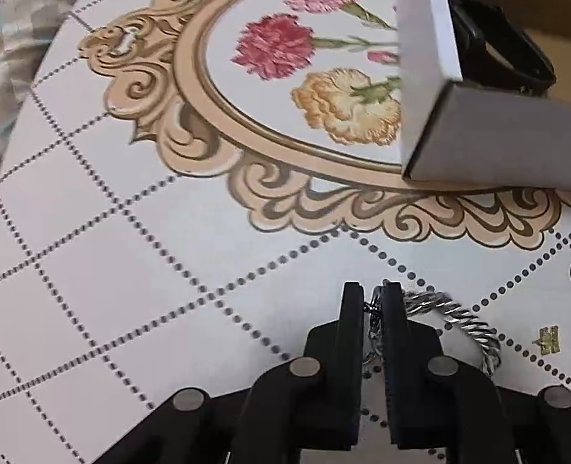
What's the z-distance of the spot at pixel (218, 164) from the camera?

Roughly 0.164 m.

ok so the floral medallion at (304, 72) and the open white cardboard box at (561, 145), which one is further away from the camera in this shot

The floral medallion.

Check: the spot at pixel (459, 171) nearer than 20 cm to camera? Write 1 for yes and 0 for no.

1

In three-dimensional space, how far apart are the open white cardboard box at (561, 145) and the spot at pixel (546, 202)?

Roughly 0.047 m.

